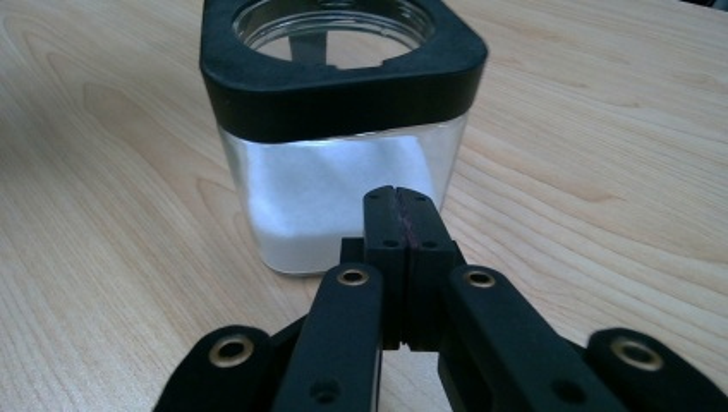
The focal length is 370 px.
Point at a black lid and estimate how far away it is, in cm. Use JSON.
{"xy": [282, 100], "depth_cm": 8.2}
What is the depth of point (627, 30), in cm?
31.1
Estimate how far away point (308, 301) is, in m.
0.135
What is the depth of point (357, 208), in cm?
10.3
